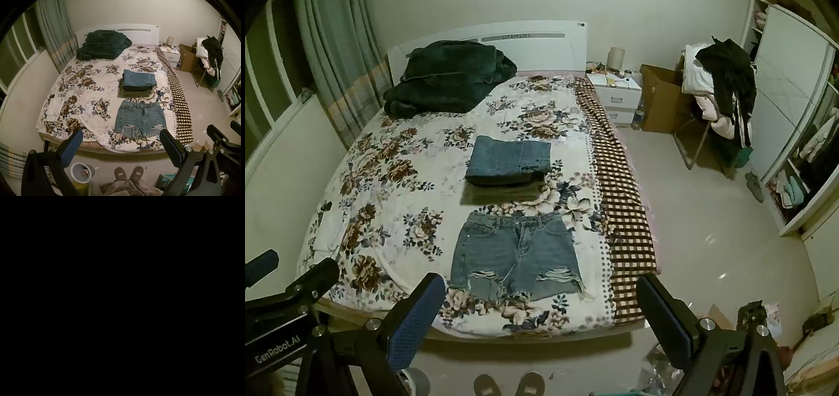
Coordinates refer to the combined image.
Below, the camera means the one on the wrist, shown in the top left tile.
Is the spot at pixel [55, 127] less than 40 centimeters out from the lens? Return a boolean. False
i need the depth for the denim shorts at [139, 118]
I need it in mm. Roughly 770 millimeters
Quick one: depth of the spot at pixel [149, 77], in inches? Roughly 31.9 inches
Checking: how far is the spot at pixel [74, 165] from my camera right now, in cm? Roughly 74.7 centimeters
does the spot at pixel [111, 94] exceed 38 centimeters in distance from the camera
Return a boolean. True
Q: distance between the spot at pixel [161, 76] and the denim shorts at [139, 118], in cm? Roughly 64.1 centimeters
